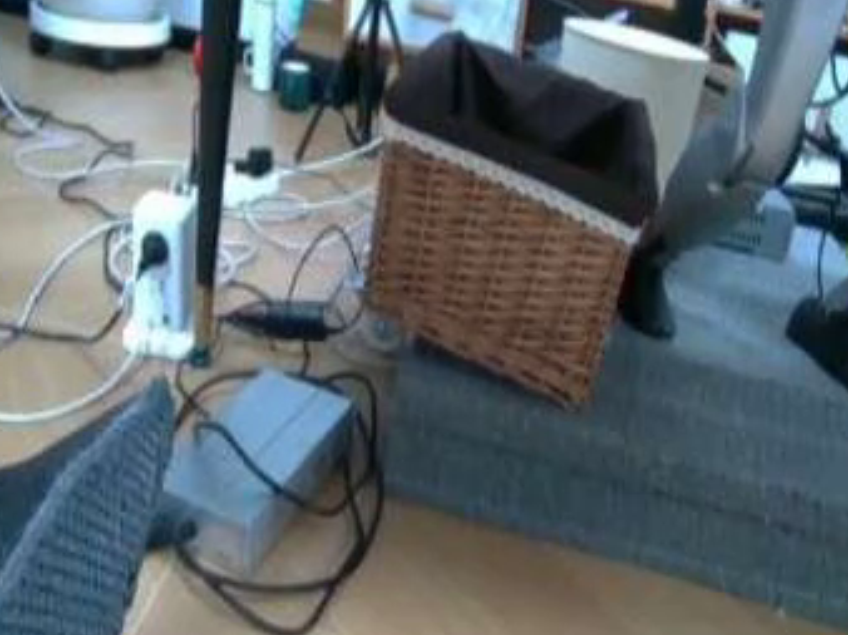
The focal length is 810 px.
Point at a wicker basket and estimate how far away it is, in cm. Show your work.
Pixel: (490, 264)
Endpoints: (376, 217), (613, 320)
Span in the image = √((613 − 376)² + (320 − 217)²) = 258 px
True span ≈ 29.1 cm
Depth = focal length × true span / span in the image = 810 × 29.1 / 258 = 91.4 cm
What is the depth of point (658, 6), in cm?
211.2
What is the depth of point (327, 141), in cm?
207.3
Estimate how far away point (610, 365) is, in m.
1.089
